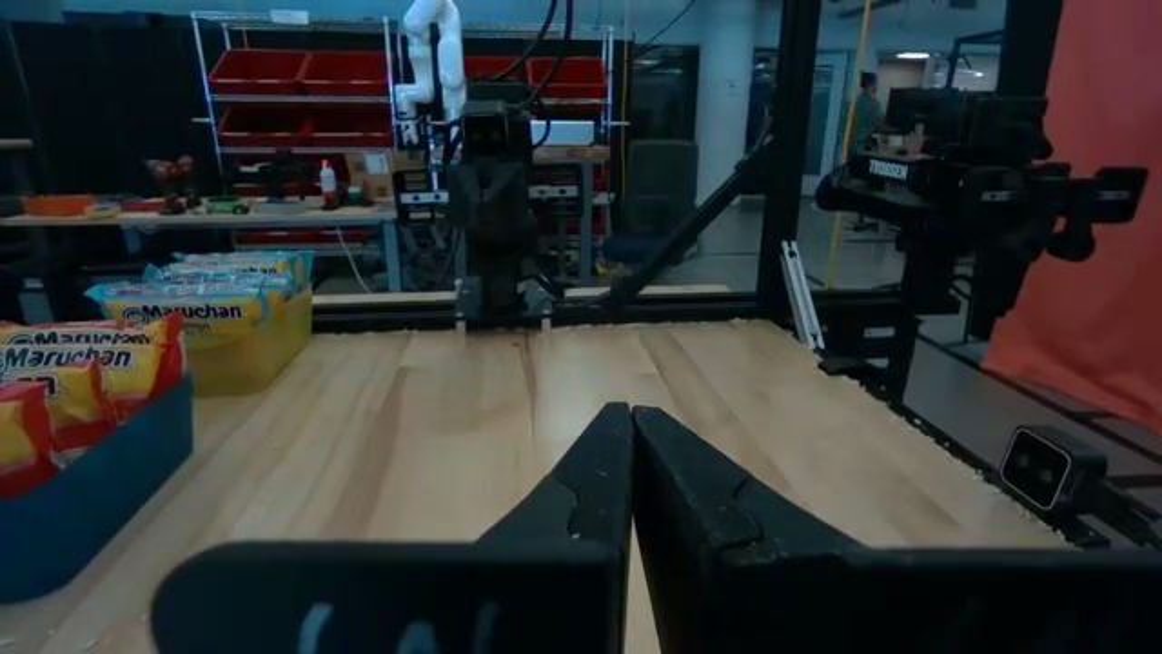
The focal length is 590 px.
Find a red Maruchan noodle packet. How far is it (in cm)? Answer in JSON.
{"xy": [29, 469], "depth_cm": 30.6}
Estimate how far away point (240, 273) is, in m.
0.61
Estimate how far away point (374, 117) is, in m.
4.11
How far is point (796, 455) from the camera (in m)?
0.48
